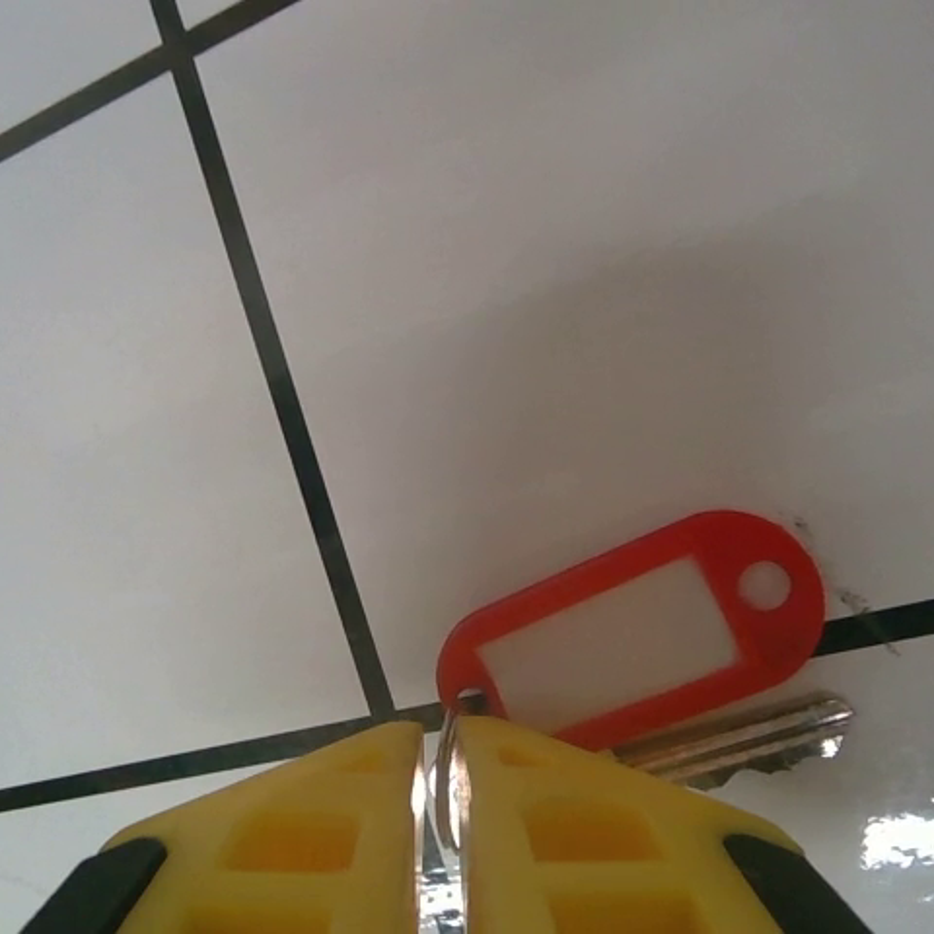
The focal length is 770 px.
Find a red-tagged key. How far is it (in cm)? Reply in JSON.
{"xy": [685, 621], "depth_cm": 9.6}
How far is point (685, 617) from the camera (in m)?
0.096
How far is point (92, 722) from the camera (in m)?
0.125
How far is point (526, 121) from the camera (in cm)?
9.6
